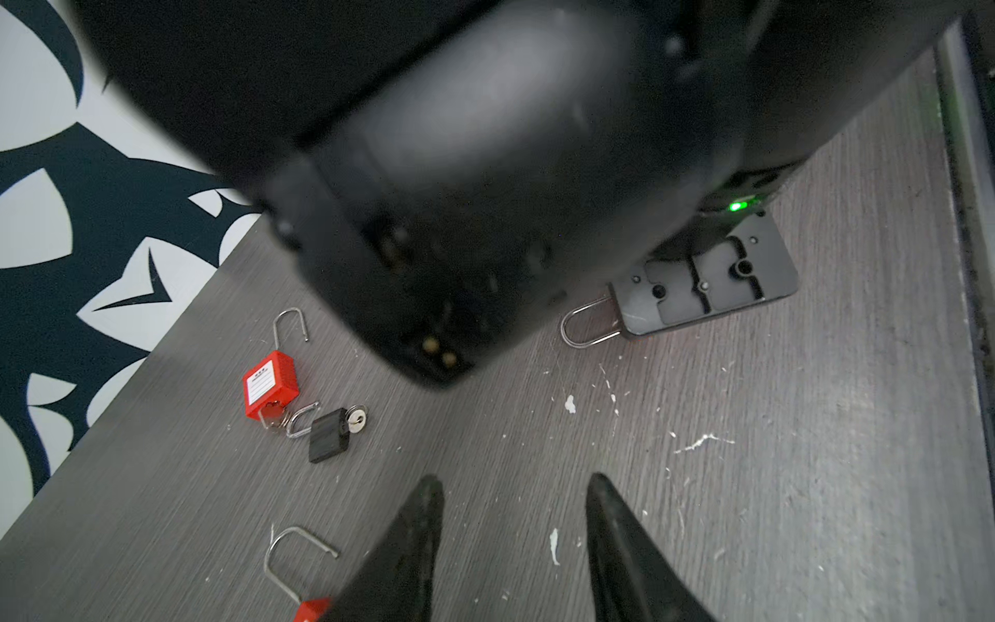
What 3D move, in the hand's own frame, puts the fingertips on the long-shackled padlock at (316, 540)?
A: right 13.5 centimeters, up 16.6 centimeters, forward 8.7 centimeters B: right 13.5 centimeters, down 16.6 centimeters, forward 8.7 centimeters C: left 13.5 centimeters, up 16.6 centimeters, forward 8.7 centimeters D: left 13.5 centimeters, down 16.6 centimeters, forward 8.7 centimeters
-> D: left 13.5 centimeters, down 16.6 centimeters, forward 8.7 centimeters
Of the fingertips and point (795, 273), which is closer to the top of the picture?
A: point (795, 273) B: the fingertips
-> A: point (795, 273)
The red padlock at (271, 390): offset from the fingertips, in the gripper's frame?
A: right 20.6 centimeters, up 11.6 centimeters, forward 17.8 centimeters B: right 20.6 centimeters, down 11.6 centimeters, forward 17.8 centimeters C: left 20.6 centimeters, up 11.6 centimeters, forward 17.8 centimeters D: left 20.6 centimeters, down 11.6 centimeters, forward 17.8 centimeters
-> D: left 20.6 centimeters, down 11.6 centimeters, forward 17.8 centimeters
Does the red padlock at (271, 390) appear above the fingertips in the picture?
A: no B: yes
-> B: yes
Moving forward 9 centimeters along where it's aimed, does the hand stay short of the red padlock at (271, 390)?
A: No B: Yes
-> B: Yes
